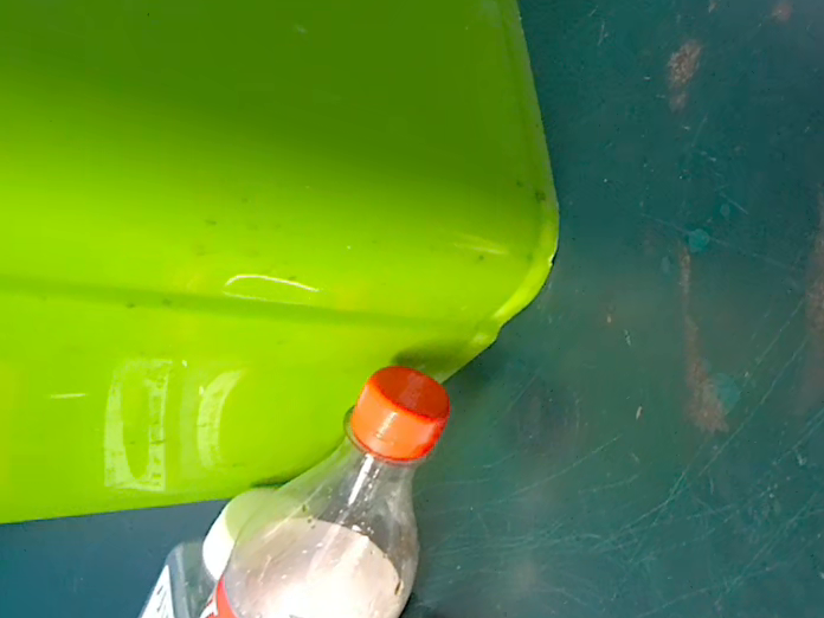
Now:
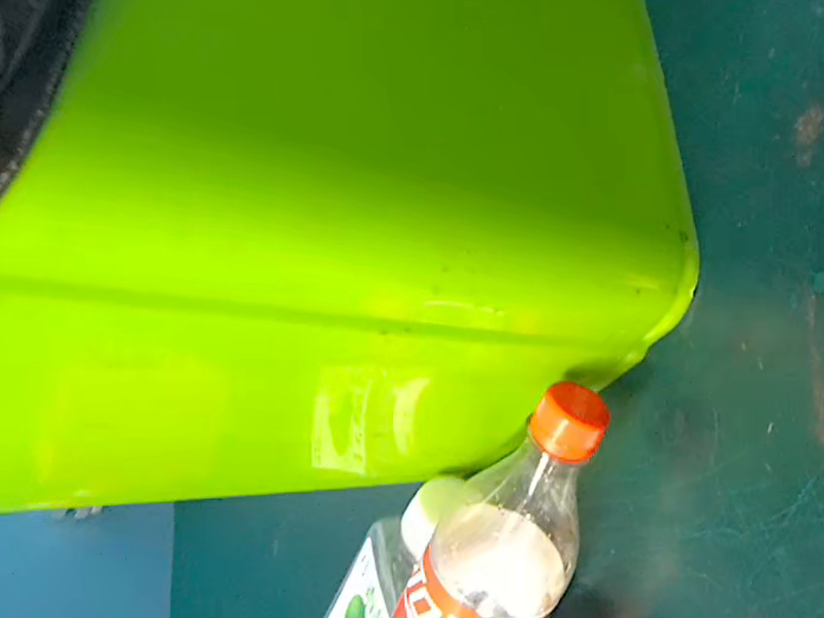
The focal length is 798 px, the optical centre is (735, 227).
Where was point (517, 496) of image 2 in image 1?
[335, 506]
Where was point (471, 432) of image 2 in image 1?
[291, 435]
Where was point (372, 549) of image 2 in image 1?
[169, 579]
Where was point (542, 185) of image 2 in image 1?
[355, 123]
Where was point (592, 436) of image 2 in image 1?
[426, 430]
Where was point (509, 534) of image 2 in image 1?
[327, 552]
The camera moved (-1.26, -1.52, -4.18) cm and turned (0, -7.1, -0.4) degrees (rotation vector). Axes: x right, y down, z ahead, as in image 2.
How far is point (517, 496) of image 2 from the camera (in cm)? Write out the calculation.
In image 1: (335, 506)
Lens distortion: small, but non-square pixels can throw off triangulation
Depth ≈ 33.1 cm
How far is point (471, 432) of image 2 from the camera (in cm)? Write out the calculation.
In image 1: (291, 435)
Lens distortion: small, but non-square pixels can throw off triangulation
Depth ≈ 37.2 cm
